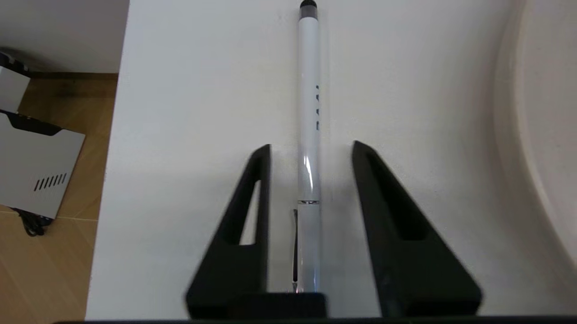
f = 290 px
In this picture, how far from the camera is the grey box at (35, 171) (cm)? Number only. 85.8
32 centimeters — is the slim white pen at (308, 89) closer than that to the camera? Yes or no? Yes
Any idea how far the grey box at (35, 171) is from the slim white pen at (308, 89) (cm)? Number only. 106.4
How much distance separates the camera from pixel (229, 155) (cm)? Number only. 13.6
What depth does the camera see pixel (178, 135) at (cm)? Number only. 14.1
For this photo, is pixel (457, 182) or pixel (514, 137) closer to the camera? pixel (514, 137)
Depth estimate for pixel (401, 177), please. I need it in cm. Number only. 12.5
Looking at this photo, what's the depth of pixel (498, 156) (cm)? Number only. 12.1
